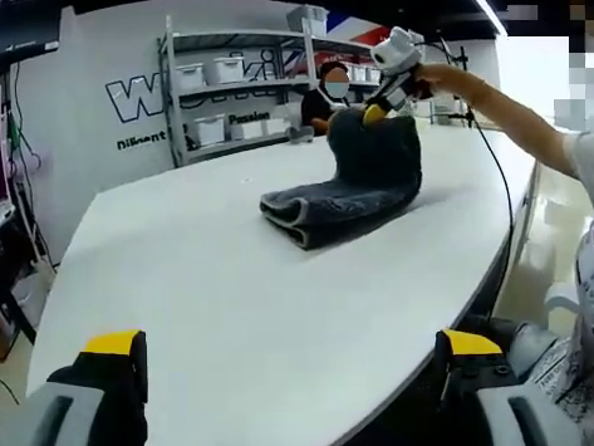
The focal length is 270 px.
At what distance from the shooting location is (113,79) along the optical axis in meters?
1.904

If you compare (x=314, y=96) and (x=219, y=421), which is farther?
(x=314, y=96)

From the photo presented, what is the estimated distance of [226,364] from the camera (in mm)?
176

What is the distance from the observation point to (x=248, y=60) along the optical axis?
2.683 metres

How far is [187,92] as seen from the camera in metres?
1.900

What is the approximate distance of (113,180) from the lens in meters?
2.151

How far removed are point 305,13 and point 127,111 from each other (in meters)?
2.222

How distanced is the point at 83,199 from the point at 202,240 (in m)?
2.473

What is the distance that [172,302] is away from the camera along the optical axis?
252 millimetres

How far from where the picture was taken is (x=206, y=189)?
26.45 inches

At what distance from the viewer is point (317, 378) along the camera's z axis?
160 millimetres

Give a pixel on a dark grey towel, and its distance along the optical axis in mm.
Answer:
(339, 201), 334 mm

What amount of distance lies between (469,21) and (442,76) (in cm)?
567.3

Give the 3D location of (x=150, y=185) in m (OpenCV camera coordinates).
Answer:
(-0.533, -0.132, 0.850)

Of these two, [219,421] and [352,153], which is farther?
[352,153]

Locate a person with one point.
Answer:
(327, 97)

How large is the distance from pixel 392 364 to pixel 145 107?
2.897 metres

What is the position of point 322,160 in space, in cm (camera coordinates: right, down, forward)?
(7.9, -19.9, 82.4)

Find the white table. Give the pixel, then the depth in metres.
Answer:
(220, 312), 0.234 metres

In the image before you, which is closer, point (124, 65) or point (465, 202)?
point (465, 202)
